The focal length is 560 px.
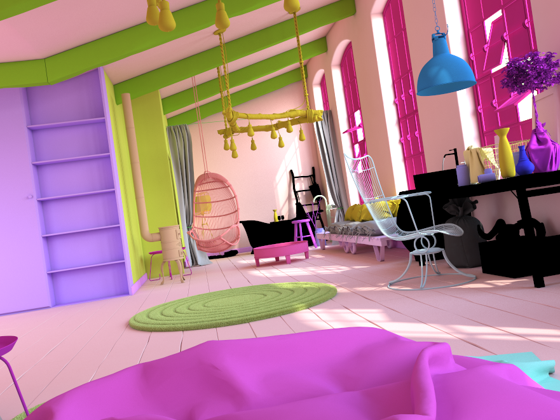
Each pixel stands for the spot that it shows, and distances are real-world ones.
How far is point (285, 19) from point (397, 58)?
193 cm

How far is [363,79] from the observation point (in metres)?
9.27

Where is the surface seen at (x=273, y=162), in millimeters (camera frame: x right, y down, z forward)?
(-149, -1114, 13155)

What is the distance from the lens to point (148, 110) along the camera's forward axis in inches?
377

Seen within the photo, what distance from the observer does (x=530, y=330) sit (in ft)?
9.73

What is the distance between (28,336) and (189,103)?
6471 mm

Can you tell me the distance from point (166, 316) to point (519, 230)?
11.1 feet

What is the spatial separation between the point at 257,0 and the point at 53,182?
11.6 ft

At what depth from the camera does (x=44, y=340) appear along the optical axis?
15.8ft

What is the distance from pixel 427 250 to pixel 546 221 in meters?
1.11

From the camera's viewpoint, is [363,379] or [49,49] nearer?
[363,379]

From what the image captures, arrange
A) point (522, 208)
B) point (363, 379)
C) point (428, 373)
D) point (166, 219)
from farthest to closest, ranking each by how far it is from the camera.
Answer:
point (166, 219) → point (522, 208) → point (363, 379) → point (428, 373)

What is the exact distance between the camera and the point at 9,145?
713 cm

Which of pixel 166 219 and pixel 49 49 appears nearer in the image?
pixel 49 49

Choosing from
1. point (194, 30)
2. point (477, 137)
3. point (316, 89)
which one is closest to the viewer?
point (477, 137)

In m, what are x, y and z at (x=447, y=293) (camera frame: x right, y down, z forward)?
(1.29, 0.64, 4.33)

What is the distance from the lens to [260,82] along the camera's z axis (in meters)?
13.0

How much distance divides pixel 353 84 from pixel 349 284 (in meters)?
5.89

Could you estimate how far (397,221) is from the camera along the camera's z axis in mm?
6633

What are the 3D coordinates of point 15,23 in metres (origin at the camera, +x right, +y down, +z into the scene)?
(-2.53, -1.79, 5.37)

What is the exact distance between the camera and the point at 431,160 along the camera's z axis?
7.12 m

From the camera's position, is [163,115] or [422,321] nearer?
[422,321]

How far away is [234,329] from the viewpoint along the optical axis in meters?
4.11
